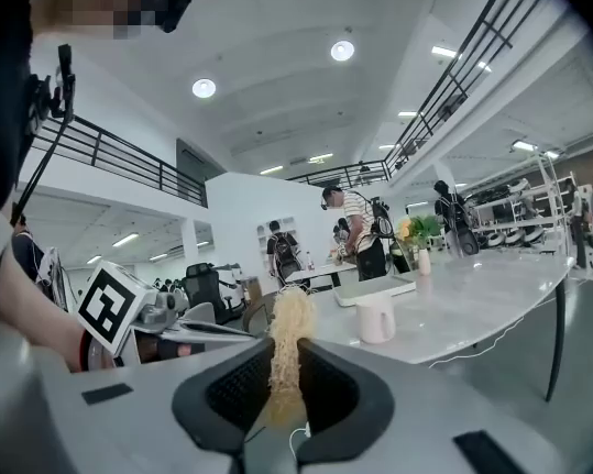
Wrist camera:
Input: Check: the sponge at <289, 342> nearer than 48mm to camera? Yes or no?
Output: No.
Input: Looking at this photo, what's the depth of the cup at <376, 321>?
Output: 292mm.
Input: The cup at <376, 321> from the surface at <200, 128>, distance?
Output: 6614mm.
